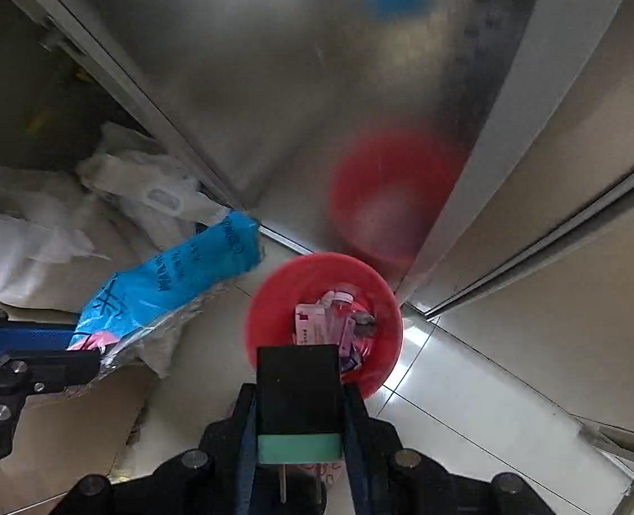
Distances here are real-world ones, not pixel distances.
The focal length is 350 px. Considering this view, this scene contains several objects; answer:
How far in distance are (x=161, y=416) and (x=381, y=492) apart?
2.453 feet

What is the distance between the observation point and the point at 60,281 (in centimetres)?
37.2

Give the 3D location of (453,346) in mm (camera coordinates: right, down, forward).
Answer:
(285, 175, 654)

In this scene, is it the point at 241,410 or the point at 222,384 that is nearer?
the point at 241,410

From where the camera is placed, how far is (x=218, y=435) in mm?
79

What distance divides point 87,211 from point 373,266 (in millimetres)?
418

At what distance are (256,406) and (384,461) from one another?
0.04 m

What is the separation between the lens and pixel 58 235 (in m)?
0.35

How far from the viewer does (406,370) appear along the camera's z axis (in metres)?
0.65

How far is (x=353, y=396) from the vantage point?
9.5cm

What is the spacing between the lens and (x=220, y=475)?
0.06 m

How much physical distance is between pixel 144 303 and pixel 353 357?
1.447 feet

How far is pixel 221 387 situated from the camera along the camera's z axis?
65.5 centimetres

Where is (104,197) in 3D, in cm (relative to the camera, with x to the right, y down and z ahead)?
(-29.9, -9.5, 41.8)

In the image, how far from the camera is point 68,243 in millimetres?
365

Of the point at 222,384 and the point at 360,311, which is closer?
the point at 360,311

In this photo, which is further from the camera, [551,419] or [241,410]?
[551,419]

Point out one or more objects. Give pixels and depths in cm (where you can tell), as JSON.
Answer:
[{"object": "red bin", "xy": [275, 310]}, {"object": "black block", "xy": [297, 388], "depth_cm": 9.6}]
